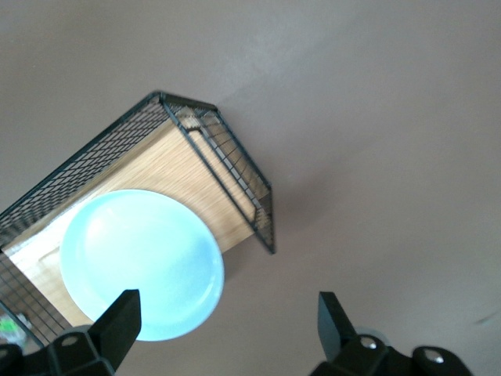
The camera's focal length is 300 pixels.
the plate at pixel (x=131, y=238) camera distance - 34cm
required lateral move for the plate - left
